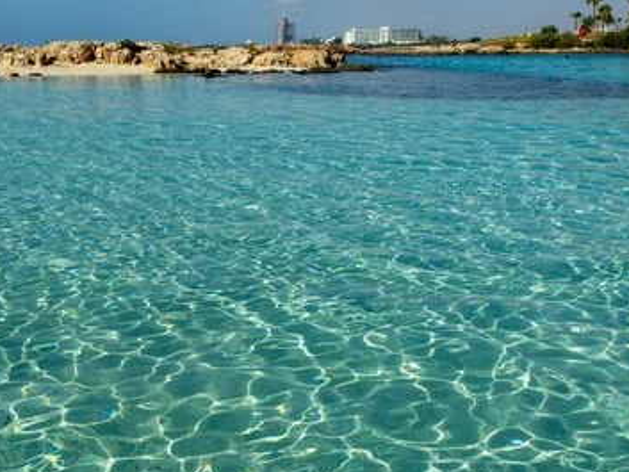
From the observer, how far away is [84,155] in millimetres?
18728

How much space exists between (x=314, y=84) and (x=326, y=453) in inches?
1820

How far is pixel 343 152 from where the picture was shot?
1930 centimetres

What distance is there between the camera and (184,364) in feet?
21.8

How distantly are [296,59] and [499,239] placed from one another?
61.7m

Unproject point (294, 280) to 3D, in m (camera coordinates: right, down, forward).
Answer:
(-0.26, 0.59, 8.96)

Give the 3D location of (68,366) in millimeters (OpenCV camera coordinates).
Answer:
(-2417, 1276, 6554)

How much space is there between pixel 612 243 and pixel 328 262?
4.34 meters

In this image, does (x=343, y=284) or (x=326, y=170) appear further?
(x=326, y=170)

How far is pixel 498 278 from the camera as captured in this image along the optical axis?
903 cm

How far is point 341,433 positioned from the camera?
5505 mm

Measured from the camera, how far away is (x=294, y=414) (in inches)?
228

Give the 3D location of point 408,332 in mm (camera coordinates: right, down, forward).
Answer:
(1008, 1037, 7406)

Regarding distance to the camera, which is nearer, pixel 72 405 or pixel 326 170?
pixel 72 405

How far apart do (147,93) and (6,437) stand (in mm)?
36644

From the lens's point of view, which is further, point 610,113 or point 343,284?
point 610,113

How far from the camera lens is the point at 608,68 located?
7197 centimetres

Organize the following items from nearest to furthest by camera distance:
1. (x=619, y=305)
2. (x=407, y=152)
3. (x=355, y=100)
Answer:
(x=619, y=305), (x=407, y=152), (x=355, y=100)

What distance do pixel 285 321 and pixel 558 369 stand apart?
9.37ft

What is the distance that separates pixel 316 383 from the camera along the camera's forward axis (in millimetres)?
6319

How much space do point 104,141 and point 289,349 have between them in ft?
53.0

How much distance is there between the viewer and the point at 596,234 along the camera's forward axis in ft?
36.1

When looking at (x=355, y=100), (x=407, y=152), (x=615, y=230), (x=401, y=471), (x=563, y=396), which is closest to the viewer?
(x=401, y=471)
